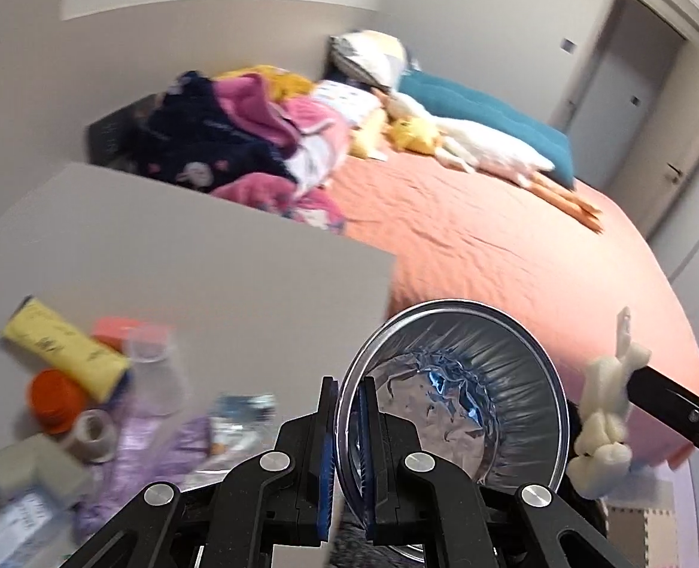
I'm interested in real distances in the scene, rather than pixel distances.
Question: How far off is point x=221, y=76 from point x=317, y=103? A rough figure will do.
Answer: Approx. 282 mm.

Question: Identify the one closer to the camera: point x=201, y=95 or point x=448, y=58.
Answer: Point x=201, y=95.

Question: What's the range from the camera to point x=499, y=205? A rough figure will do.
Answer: Approx. 1253 mm.

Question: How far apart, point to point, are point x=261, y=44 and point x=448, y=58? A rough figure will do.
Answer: Approx. 1995 mm.

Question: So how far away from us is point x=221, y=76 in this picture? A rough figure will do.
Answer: Approx. 711 mm.

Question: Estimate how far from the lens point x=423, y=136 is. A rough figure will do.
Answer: Approx. 1329 mm.

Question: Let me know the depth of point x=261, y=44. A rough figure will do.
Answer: Approx. 867 mm.

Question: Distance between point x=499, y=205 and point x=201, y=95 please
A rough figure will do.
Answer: Approx. 1086 mm.

